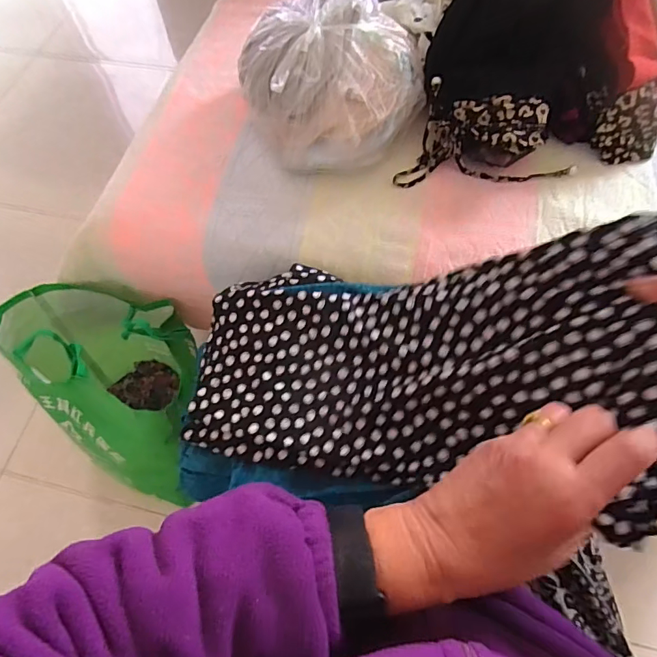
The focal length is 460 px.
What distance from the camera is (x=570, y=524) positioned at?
23.8 cm

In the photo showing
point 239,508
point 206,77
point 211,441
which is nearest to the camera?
point 239,508

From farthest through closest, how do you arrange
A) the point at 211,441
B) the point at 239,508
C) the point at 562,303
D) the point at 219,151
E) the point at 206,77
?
the point at 206,77, the point at 219,151, the point at 211,441, the point at 562,303, the point at 239,508

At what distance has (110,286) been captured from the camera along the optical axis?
0.64 metres

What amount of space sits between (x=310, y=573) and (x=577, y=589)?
0.821 feet

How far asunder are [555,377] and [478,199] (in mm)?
283

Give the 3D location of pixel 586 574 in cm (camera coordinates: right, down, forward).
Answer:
(20.2, 19.3, 37.0)

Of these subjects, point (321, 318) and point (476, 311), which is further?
point (321, 318)

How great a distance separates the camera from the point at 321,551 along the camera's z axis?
0.24 meters

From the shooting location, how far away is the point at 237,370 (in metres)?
0.42

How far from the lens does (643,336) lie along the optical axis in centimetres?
30.6

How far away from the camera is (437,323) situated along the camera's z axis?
0.39 meters

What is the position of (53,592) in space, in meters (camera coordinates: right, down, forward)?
(-0.131, 0.126, 0.213)

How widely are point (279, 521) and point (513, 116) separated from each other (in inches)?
18.96

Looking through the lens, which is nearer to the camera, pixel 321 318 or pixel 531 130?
pixel 321 318

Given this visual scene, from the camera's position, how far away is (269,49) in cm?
53.7

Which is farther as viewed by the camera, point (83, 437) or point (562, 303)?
point (83, 437)

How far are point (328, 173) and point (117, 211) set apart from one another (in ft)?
0.90

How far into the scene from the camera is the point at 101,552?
0.770 ft

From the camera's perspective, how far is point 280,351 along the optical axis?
418 millimetres

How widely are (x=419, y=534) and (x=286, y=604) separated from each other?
0.08 m

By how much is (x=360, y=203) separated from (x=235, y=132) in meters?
0.21

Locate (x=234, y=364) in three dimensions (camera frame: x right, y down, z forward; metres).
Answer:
(-0.088, 0.034, 0.425)
